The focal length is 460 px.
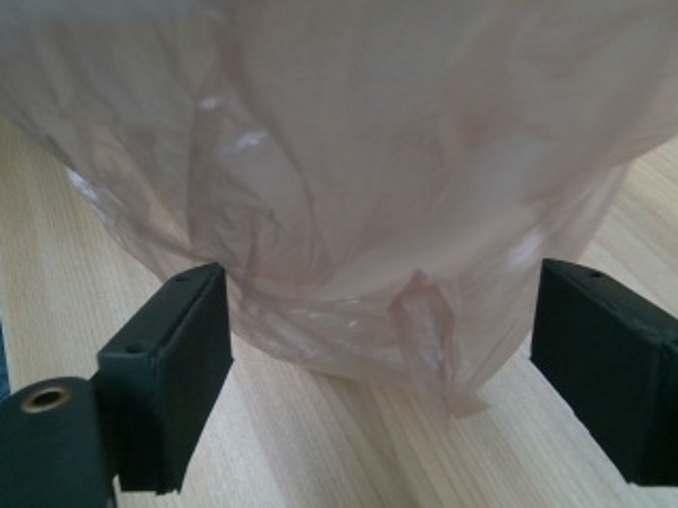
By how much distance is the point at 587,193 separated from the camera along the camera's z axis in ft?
0.663

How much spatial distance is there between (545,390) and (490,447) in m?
0.029

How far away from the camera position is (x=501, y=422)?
16.1 cm

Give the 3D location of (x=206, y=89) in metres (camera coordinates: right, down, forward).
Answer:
(-0.047, -0.058, 0.162)

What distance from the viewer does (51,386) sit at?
0.214ft

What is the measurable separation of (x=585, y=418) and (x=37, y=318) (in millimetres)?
212

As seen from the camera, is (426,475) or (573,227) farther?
(573,227)

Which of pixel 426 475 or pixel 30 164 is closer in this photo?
pixel 426 475

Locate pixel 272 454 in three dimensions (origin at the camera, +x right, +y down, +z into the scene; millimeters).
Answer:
(-24, 71, 163)

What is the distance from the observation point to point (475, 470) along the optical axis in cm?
15.4

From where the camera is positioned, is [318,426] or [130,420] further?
[318,426]

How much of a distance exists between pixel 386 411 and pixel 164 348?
4.52 inches

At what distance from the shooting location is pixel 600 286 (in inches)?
3.33

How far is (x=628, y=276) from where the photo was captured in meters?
0.183

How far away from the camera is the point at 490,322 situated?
0.583ft

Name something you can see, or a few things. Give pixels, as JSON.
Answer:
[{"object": "loose bag skirt", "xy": [335, 159]}]

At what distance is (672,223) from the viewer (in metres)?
0.193

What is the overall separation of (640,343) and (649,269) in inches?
5.50
